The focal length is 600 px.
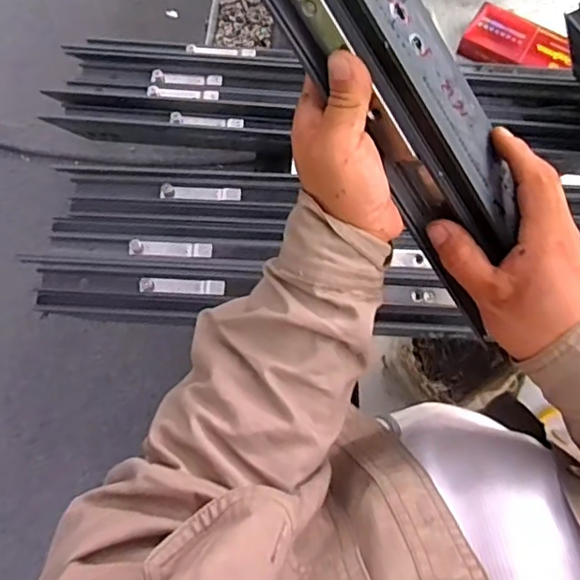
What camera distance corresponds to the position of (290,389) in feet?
1.238

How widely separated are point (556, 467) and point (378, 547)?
17.5cm

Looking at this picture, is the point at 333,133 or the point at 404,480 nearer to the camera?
the point at 333,133

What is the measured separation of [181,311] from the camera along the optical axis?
619 mm

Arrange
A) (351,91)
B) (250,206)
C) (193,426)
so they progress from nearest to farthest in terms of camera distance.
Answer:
(351,91) → (193,426) → (250,206)

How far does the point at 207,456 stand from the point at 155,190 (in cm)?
34.9

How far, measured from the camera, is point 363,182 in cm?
35.2

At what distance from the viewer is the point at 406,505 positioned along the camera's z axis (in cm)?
34.9

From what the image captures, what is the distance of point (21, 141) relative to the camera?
5.381 feet

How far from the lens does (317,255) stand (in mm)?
366

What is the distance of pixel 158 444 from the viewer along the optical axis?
0.378m

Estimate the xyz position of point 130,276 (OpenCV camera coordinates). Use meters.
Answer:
(-0.164, -0.019, 0.617)

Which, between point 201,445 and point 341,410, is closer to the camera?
point 201,445

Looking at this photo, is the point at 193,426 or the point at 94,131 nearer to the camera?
the point at 193,426

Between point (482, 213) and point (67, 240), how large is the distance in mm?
431

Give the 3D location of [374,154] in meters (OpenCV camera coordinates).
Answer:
(0.051, -0.084, 0.354)

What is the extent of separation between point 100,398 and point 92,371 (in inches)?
2.74

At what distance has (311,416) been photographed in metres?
0.388

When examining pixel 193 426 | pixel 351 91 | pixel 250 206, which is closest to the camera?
pixel 351 91

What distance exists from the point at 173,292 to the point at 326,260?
0.939 ft

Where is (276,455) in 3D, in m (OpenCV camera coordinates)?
(-0.008, 0.093, 0.374)

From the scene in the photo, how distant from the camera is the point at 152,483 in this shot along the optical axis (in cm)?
34.9

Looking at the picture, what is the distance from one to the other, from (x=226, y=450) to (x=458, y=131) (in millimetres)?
238
